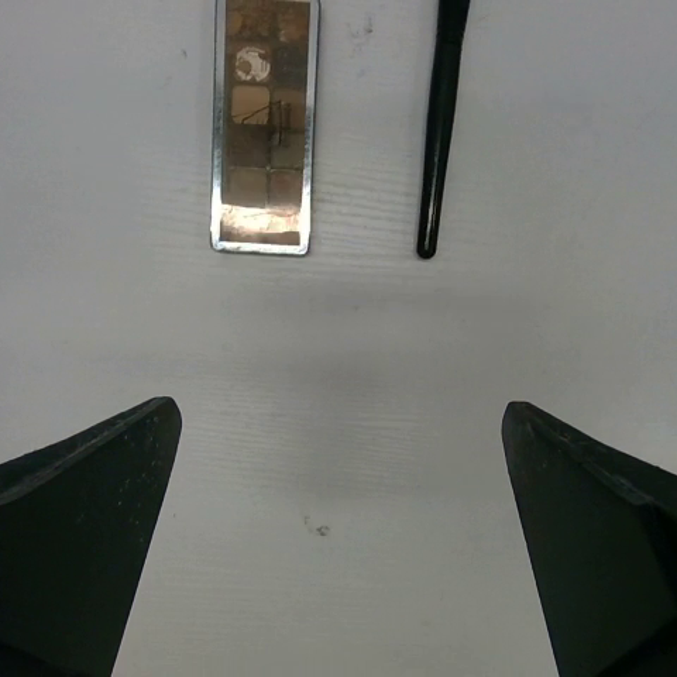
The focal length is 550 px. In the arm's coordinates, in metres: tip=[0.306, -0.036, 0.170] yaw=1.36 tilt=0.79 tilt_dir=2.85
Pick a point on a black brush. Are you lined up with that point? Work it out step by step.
Black brush: pixel (440, 141)
Where the gripper would land if lowered straight down: (329, 351)
Offset right in the image ≈ 0.056 m
Offset up in the image ≈ 0.109 m
Image right, in the arm's axes = (cos(yaw), sin(yaw)) = (cos(1.36), sin(1.36)) = (0.209, 0.978)
Image up, in the arm's axes = (-sin(yaw), cos(yaw)) = (-0.978, 0.209)
Move = offset right × image right + offset up × image up = 0.056 × (0.209, 0.978) + 0.109 × (-0.978, 0.209) = (-0.095, 0.078) m
Target = tip + move = (0.306, -0.036) + (-0.095, 0.078) = (0.211, 0.042) m
Length of the move = √((-0.095)² + 0.078²) = 0.123 m
Lined up (within 0.02 m)? 0.123 ≥ 0.02, so no
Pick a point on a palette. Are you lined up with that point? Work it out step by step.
Palette: pixel (267, 129)
Where the gripper would land if lowered straight down: (329, 351)
Offset right in the image ≈ -0.032 m
Offset up in the image ≈ 0.115 m
Image right, in the arm's axes = (cos(yaw), sin(yaw)) = (cos(1.36), sin(1.36)) = (0.209, 0.978)
Image up, in the arm's axes = (-sin(yaw), cos(yaw)) = (-0.978, 0.209)
Move = offset right × image right + offset up × image up = -0.032 × (0.209, 0.978) + 0.115 × (-0.978, 0.209) = (-0.119, -0.007) m
Target = tip + move = (0.306, -0.036) + (-0.119, -0.007) = (0.187, -0.043) m
Length of the move = √((-0.119)² + (-0.007)²) = 0.119 m
Lined up (within 0.02 m)? 0.119 ≥ 0.02, so no
